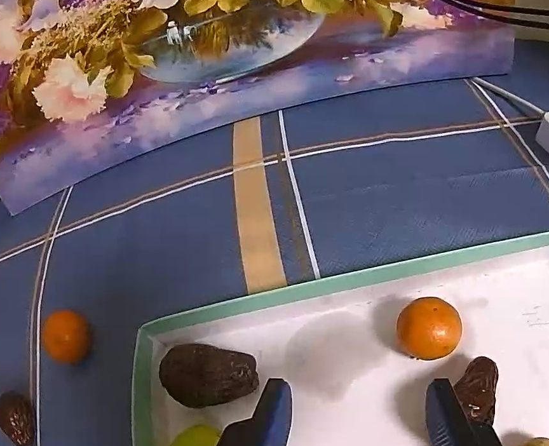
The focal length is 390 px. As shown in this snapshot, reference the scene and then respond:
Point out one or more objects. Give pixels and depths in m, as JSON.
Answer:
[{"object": "loose mandarin", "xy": [65, 335], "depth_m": 0.238}, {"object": "dark avocado", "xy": [206, 376], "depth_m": 0.196}, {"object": "date", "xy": [478, 382], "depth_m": 0.158}]

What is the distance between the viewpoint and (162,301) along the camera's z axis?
261 mm

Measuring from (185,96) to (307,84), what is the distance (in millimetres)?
113

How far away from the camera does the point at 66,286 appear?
297 millimetres

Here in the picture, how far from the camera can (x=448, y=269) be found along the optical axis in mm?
212

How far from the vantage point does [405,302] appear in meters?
0.219

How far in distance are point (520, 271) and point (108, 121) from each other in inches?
14.73

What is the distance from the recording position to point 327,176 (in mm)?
294

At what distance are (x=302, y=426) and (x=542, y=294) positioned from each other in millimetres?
168

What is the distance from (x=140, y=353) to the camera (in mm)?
215

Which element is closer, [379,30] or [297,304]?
[297,304]

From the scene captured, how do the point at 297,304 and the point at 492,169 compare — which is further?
the point at 492,169

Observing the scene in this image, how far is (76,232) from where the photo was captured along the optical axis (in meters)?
0.334

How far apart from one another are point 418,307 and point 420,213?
0.287 ft

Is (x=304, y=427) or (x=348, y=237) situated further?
(x=348, y=237)

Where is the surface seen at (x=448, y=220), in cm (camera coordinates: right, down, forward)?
(11.7, -0.4, 24.6)

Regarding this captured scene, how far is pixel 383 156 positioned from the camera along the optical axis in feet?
0.973

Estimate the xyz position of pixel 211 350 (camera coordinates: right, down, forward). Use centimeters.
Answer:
(-3.7, 6.9, 20.7)
